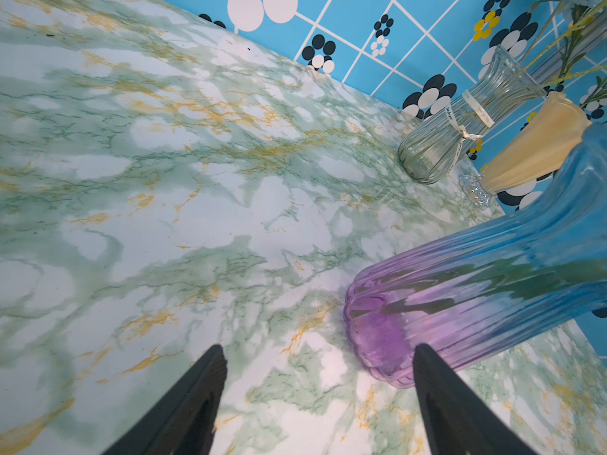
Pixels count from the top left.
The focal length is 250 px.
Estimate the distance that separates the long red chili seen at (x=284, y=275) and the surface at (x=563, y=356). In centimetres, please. Not visible.
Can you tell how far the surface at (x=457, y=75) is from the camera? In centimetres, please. 59.2
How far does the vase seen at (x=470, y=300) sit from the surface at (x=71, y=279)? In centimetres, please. 25.5
